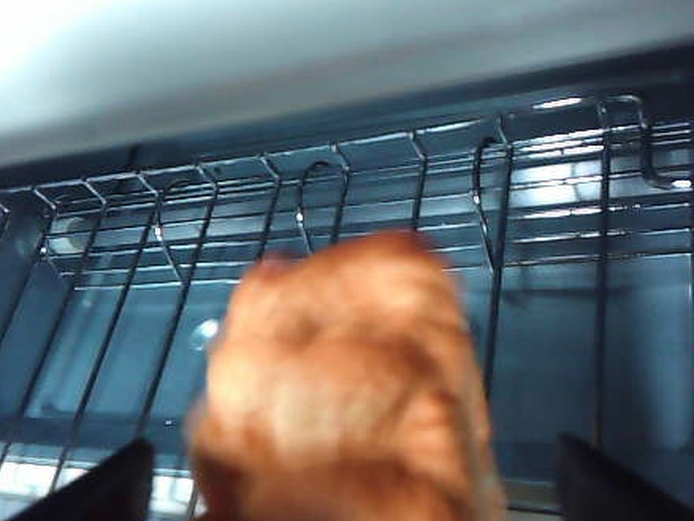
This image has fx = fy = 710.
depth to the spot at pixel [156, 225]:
11.7 in
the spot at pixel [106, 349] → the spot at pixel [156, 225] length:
2.2 in
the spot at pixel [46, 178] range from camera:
11.7 in
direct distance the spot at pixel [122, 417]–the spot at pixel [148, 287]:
2.4 in
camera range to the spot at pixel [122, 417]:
10.9 in
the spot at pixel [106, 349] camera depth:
11.8 in
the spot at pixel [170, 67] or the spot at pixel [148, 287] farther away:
the spot at pixel [148, 287]
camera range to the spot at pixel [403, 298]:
4.5 in
